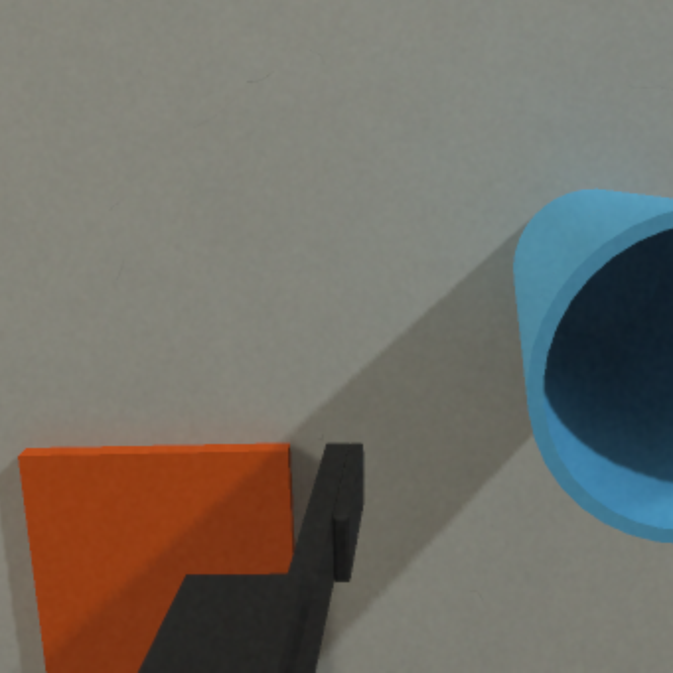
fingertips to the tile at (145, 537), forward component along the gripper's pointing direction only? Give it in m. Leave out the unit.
0.110
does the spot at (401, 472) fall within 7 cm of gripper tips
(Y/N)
N
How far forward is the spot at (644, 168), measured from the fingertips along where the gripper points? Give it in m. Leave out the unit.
0.126
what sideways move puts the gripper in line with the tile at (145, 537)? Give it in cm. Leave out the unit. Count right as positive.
-11.2
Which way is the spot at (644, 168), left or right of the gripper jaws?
right
